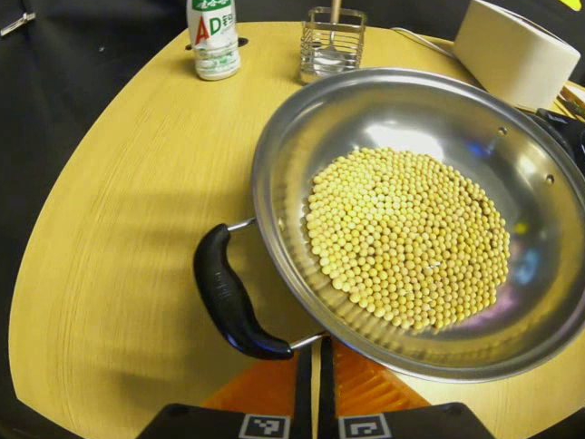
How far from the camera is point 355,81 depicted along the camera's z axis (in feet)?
0.71

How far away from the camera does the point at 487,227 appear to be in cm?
21.1

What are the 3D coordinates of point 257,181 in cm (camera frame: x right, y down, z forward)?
(-1.9, -2.2, 15.3)

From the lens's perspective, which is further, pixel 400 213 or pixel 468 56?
pixel 468 56

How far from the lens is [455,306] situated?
0.18 meters

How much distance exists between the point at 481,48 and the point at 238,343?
0.55m

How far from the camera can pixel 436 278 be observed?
0.19m

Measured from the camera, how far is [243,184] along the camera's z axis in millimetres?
250

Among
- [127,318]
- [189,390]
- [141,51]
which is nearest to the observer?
[189,390]

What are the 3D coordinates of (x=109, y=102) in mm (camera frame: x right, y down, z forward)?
(-497, -337, 606)

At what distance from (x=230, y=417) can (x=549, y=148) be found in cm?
33.0

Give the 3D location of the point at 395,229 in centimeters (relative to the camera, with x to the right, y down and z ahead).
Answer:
(7.8, 0.9, 21.3)

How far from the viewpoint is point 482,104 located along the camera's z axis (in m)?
0.22

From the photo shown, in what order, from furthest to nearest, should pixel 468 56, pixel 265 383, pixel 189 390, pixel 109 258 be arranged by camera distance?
pixel 468 56, pixel 109 258, pixel 189 390, pixel 265 383

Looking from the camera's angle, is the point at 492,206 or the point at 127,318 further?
the point at 492,206

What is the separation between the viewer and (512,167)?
0.732 ft

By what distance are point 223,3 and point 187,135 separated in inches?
7.59

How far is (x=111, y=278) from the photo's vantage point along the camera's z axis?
0.20 meters

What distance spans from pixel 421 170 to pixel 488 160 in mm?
78

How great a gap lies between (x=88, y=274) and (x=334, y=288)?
19.7 cm

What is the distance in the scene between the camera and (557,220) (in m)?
0.18

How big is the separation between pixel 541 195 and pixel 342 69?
0.28 metres

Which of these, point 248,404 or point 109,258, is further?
point 109,258
